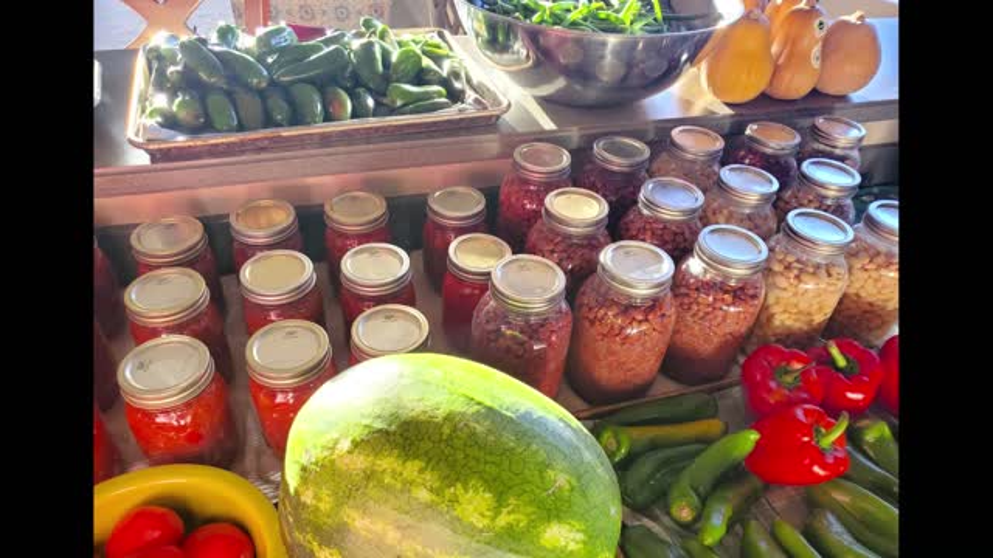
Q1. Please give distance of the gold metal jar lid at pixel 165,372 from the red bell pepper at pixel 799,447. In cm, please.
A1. It comes to 57.4cm.

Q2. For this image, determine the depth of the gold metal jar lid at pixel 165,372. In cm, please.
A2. I'd estimate 73.3cm.

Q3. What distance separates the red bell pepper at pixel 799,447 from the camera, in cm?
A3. About 80.7cm.

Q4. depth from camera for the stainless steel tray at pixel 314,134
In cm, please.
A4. 94.9cm or so.

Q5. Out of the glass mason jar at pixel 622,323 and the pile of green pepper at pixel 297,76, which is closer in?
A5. The glass mason jar is closer to the camera.

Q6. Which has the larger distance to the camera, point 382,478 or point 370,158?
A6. That's point 370,158.

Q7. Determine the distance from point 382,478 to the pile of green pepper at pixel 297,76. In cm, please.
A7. roughly 59.5cm

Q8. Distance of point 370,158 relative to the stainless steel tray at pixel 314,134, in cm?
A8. Somewhere around 7.4cm.

